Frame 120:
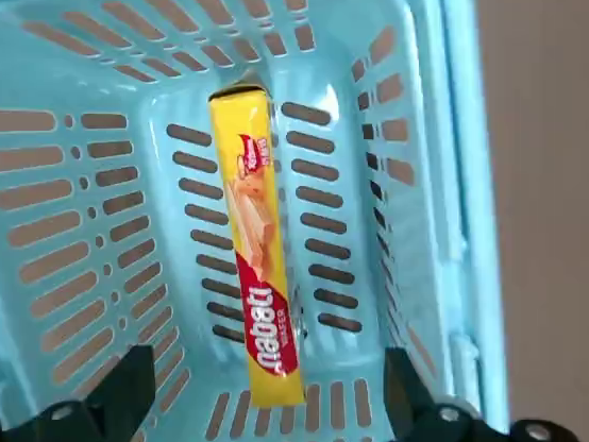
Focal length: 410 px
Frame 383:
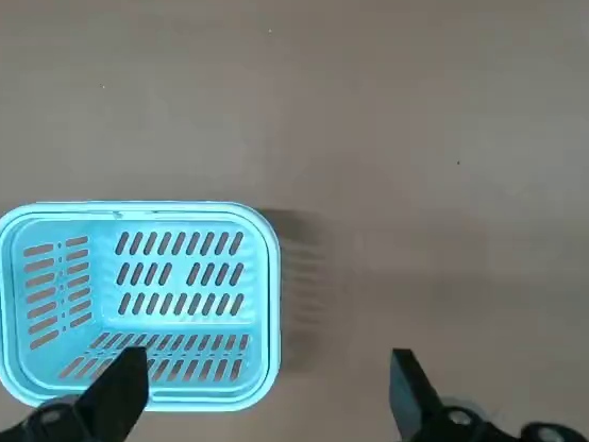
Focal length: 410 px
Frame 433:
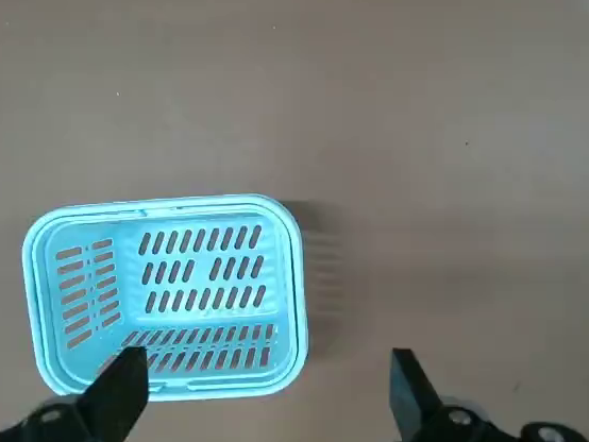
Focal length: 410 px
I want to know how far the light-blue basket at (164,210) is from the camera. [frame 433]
46.9 cm, roughly.
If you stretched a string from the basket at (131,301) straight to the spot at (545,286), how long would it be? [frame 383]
I get 63.3 cm.
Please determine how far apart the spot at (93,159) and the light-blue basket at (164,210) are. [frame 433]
Looks like 25.3 cm.
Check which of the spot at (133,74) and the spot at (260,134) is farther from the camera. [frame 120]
The spot at (133,74) is deeper.
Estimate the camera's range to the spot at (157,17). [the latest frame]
Depth: 61.7 cm.
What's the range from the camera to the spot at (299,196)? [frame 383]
Looks like 61.8 cm.
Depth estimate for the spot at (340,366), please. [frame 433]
66.1 cm, roughly.
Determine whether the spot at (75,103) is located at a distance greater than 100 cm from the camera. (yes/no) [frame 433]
no
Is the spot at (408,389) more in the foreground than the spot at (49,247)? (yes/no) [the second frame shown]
yes
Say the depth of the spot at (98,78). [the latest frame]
Maybe 62.8 cm.
